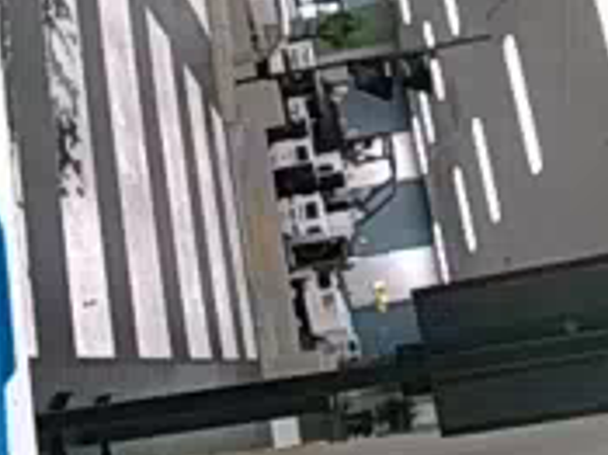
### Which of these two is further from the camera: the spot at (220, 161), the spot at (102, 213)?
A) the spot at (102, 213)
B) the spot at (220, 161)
B) the spot at (220, 161)

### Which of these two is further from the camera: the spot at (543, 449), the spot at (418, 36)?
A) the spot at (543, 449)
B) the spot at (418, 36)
B) the spot at (418, 36)

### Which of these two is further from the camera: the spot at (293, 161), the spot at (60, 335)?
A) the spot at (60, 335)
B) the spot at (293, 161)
B) the spot at (293, 161)

